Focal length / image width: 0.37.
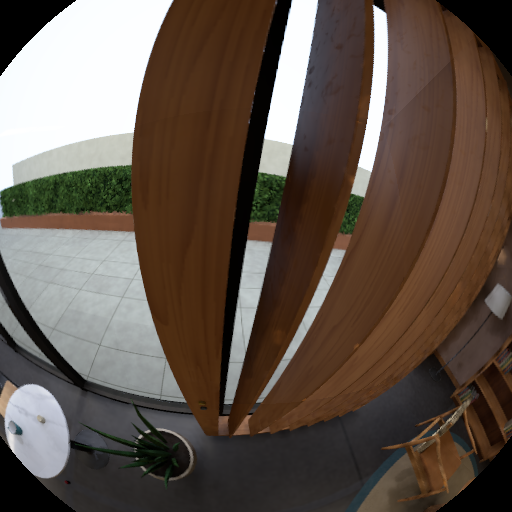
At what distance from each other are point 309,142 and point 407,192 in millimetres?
168

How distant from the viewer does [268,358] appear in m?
0.291

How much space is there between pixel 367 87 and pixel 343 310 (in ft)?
1.225

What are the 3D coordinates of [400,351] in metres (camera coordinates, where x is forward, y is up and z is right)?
(0.442, -0.319, 0.483)

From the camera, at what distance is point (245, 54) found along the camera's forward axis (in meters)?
0.091

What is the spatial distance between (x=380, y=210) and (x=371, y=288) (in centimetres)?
13.6

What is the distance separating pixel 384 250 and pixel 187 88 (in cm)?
33.3

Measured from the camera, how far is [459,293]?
355mm

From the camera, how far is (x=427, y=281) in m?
0.283

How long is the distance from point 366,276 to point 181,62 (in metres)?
0.388

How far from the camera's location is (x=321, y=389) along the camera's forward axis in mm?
600

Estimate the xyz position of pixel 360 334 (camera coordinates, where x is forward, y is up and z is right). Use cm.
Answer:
(28.9, -14.4, 19.2)

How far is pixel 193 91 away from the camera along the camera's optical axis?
0.105 m

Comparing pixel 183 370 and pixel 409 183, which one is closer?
pixel 409 183

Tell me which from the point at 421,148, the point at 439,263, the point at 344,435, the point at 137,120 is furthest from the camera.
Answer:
the point at 344,435

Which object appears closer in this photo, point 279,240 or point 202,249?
point 202,249

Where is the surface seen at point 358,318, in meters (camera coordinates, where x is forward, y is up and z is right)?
(0.303, -0.117, 0.191)

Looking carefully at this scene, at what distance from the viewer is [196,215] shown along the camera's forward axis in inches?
6.35

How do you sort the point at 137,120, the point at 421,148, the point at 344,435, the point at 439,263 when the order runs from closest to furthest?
1. the point at 137,120
2. the point at 421,148
3. the point at 439,263
4. the point at 344,435

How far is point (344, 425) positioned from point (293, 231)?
6.516 feet

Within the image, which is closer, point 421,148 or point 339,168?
point 339,168

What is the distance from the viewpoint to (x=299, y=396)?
1.512ft

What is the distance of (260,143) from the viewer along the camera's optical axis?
0.945ft
